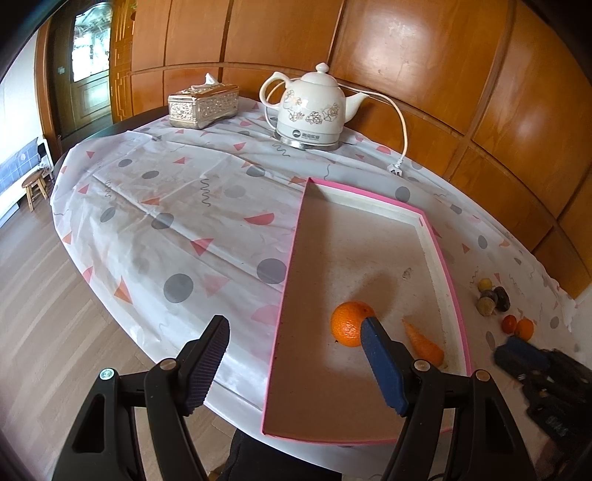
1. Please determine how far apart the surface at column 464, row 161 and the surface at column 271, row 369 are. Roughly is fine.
The distance is about 59 cm.
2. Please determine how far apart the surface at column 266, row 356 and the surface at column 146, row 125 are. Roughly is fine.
The distance is about 68 cm.
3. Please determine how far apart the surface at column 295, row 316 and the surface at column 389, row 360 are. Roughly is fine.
The distance is about 12 cm.
